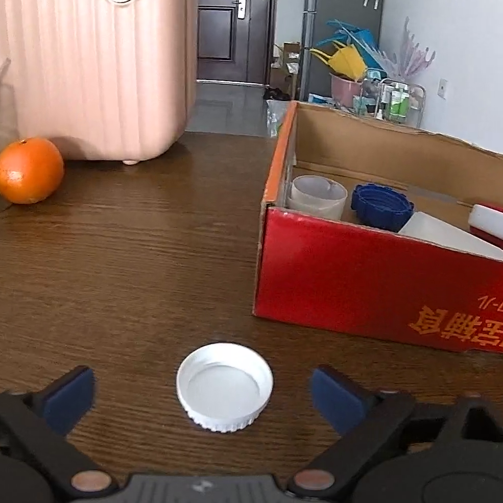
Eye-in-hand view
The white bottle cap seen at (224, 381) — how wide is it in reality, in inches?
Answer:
1.6 in
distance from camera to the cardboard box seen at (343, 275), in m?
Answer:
0.171 m
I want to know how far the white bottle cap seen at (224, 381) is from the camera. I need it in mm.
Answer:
160 mm
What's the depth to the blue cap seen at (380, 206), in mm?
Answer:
276 mm
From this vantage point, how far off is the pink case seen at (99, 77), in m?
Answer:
0.293 m
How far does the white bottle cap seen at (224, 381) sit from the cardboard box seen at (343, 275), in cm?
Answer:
7.4 cm
